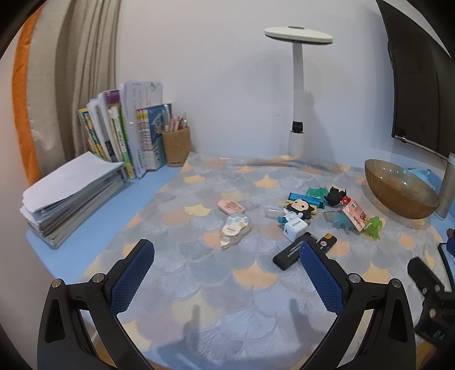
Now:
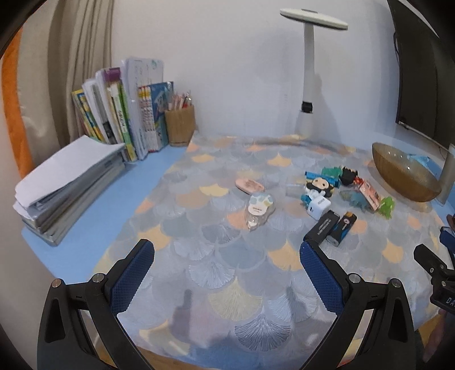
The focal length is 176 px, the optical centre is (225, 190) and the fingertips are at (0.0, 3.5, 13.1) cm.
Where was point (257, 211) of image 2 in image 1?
[230, 232]
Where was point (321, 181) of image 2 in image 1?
[301, 203]
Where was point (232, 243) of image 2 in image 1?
[202, 259]
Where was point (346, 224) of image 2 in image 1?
[323, 246]
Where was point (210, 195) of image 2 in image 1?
[193, 214]
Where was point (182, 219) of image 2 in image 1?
[164, 235]
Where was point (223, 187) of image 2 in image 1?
[206, 208]
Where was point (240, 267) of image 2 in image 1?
[206, 282]
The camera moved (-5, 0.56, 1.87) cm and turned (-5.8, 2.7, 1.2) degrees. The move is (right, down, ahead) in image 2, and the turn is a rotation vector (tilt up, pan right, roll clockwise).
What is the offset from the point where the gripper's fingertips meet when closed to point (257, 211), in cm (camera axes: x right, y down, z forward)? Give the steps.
In image 1: (230, 232)
Lens distortion: small
With the camera's turn undone = (230, 232) rotated by (5.8, -2.7, -1.2) degrees = (222, 214)
Shift in x = 222 - 257 = -35 px
Pixels from centre = 222 - 225 = -3 px
Depth = (focal length * move right - pixels from centre * move ahead) / shift = (176 * (-5) - (-3) * 1.87) / (-35) = (-880 - (-5.61)) / (-35) = -874.39 / (-35) = 25.0 cm
Right of the camera ≈ 4.7 cm
Down from the camera ≈ 3.1 cm
Offset = (right, down, depth) - fingertips = (4.7, 3.1, 25.0) - (0.0, 3.5, 13.1) = (4.7, -0.4, 11.9) cm
Would the fingertips close on that exact spot? no
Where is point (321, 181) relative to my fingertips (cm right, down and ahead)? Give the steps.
In image 1: (301, 203)
Lens distortion: too large to triangulate
Depth by eye ≈ 27.6 cm
Right of the camera ≈ 16.9 cm
Down from the camera ≈ -1.6 cm
Offset = (right, down, depth) - fingertips = (16.9, -1.6, 27.6) - (0.0, 3.5, 13.1) = (16.9, -5.1, 14.5) cm
Would the fingertips close on that exact spot? no
